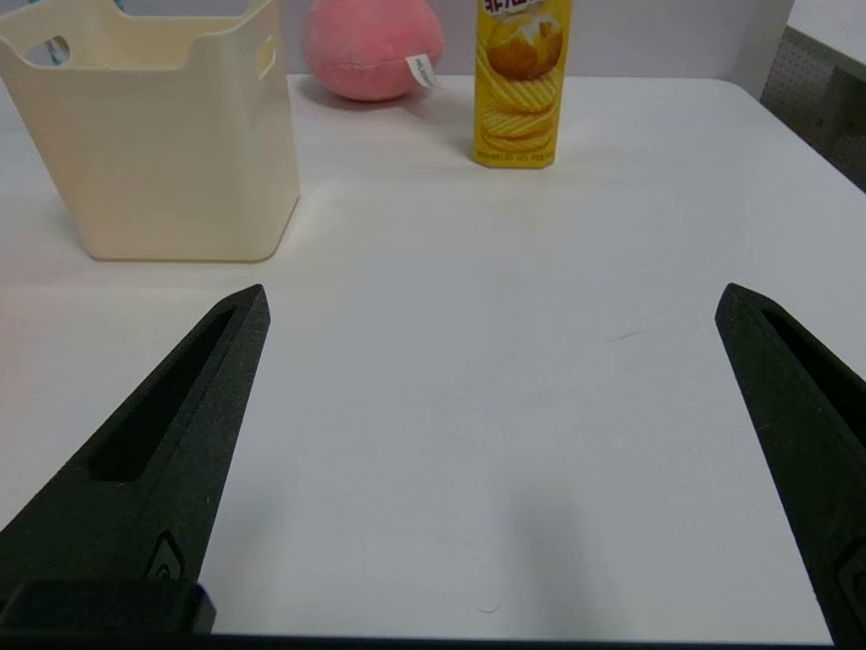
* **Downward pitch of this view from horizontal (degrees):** 40°
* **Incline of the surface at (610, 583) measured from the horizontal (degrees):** 0°
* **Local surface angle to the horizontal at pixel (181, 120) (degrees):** 85°
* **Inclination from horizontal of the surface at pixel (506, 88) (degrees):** 87°
